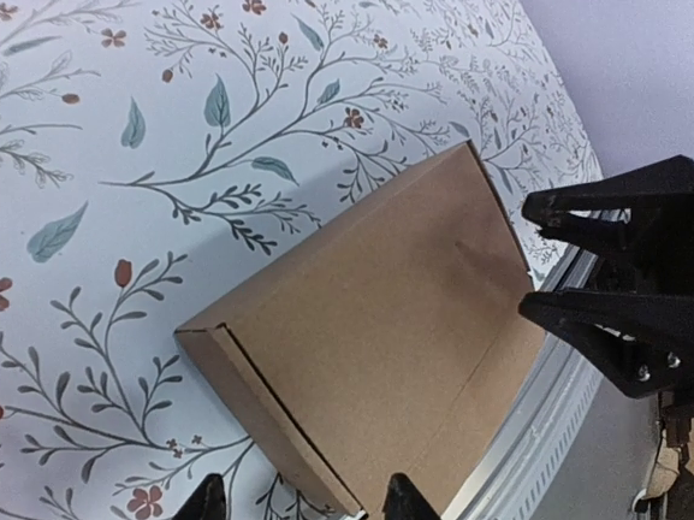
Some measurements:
Tell me whether the cardboard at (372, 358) is left or right of the end effector.

right

how much further forward from the jaw tips to the cardboard

0.062 meters

